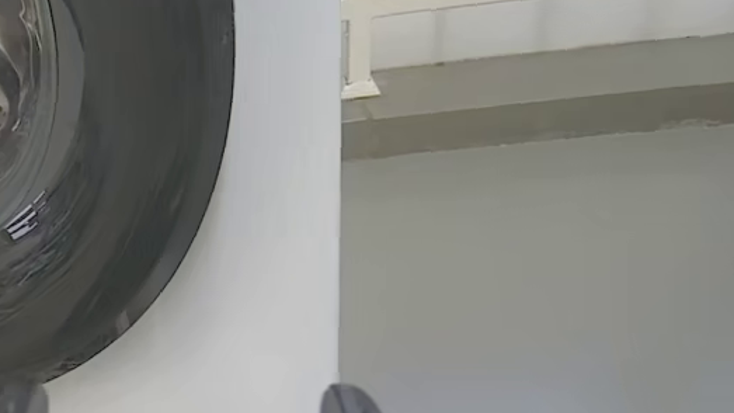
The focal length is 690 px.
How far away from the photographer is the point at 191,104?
33.5cm

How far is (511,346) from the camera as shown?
82.4 cm

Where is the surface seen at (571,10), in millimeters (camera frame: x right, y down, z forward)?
(357, -355, 1484)

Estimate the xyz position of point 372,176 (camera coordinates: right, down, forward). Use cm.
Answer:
(0.4, -4.9, 121.3)

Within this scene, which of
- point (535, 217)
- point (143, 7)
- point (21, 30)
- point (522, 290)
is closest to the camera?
point (143, 7)

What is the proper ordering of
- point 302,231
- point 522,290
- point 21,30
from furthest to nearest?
point 522,290
point 302,231
point 21,30

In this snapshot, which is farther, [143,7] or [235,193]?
[235,193]

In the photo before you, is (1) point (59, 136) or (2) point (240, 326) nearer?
(1) point (59, 136)

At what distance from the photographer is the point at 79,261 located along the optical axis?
1.227ft

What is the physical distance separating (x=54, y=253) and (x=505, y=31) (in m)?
1.225

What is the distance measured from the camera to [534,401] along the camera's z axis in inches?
29.35

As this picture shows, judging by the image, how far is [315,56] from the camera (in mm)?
388

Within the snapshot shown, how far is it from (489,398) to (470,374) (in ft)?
0.124

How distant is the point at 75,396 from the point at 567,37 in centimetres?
126.3

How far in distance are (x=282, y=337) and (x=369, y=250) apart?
52.9cm

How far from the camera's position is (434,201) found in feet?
3.699

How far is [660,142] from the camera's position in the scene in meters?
1.296

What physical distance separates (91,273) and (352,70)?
952 millimetres

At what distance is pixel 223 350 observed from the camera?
476mm

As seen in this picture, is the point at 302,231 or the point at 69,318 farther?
the point at 302,231

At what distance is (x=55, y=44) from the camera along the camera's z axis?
37.5 cm

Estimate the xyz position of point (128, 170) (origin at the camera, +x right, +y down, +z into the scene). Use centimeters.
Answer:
(-12.3, -2.1, 35.3)

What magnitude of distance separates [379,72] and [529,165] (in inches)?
14.11
